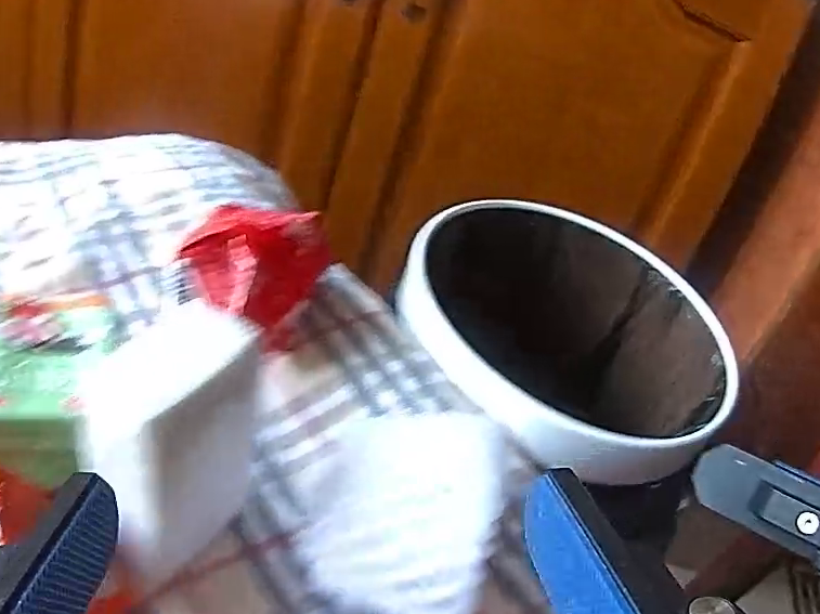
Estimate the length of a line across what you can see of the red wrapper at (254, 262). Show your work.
Physical size: about 5.9 cm
Edges: (191, 230), (314, 293)
Apparent size = sqrt((314 - 191)^2 + (293 - 230)^2) = 138 px
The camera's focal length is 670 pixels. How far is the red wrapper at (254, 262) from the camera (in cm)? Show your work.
Depth = focal length * physical size / apparent size = 670 * 5.9 / 138 = 28.6 cm
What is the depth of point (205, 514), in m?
0.201
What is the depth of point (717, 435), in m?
0.294
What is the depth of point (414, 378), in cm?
28.8
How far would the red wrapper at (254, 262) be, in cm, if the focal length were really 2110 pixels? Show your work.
Depth = focal length * physical size / apparent size = 2110 * 5.9 / 138 = 90.2 cm
